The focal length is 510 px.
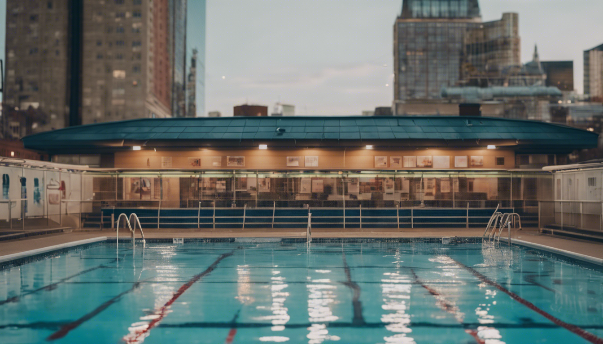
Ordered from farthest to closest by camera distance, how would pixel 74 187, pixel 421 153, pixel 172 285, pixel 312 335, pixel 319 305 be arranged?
pixel 421 153 → pixel 74 187 → pixel 172 285 → pixel 319 305 → pixel 312 335

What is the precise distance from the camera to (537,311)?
29.4ft

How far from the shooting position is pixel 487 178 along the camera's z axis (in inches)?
963

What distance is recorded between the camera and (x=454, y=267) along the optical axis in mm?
13633

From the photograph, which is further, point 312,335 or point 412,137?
point 412,137

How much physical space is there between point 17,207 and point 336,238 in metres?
12.1

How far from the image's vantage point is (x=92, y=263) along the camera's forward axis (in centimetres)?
1436

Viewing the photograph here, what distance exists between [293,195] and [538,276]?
44.4ft

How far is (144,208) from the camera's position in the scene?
23906mm

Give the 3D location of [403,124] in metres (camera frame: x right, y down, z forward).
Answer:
(5.89, -2.77, 29.59)

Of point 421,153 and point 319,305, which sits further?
point 421,153

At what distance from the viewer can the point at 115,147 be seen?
2814 cm

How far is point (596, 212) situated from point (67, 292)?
16.3 metres

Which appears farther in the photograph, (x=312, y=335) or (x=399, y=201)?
(x=399, y=201)

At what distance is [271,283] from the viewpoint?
11359 millimetres

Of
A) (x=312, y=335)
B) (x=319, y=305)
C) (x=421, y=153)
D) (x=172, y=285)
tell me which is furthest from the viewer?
(x=421, y=153)

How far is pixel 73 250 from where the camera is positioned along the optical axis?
16641 millimetres

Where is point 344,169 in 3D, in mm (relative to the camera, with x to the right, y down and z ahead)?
(2040, -116, 24047)

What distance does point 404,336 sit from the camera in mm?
7379

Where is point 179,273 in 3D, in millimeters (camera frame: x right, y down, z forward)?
(-3014, 2514, 12625)

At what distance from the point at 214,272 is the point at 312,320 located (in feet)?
17.1

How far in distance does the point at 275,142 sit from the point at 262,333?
20186 mm

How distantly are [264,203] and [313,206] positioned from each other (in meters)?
2.34
